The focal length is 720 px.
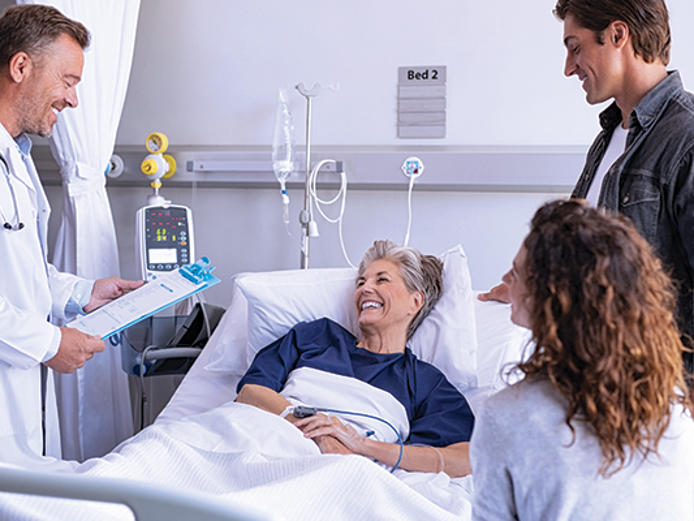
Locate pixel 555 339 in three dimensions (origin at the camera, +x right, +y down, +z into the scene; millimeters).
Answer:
(248, 94, 862)

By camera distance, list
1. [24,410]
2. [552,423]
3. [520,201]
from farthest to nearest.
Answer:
[520,201], [24,410], [552,423]

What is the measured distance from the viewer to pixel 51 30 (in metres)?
1.82

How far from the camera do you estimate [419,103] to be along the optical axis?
2.74 metres

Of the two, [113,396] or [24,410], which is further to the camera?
[113,396]

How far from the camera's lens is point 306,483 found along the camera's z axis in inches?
54.2

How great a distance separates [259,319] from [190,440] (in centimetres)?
64

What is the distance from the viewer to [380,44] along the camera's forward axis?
275cm

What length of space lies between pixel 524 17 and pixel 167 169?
1474mm

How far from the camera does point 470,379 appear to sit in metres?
2.15

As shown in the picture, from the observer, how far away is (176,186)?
304cm

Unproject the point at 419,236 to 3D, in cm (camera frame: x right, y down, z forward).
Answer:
(28, -9, 281)

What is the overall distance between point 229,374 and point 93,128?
1.03 m

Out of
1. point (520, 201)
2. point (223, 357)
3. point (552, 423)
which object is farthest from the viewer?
point (520, 201)

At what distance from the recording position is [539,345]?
35.1 inches

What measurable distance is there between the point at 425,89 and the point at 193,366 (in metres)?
1.32

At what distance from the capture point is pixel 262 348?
222cm

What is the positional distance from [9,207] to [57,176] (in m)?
1.43

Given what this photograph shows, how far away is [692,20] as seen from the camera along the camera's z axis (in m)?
2.51

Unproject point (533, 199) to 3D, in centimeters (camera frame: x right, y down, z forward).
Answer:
(69, -23, 270)

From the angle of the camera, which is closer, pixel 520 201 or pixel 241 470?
pixel 241 470

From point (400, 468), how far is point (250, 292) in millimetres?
778
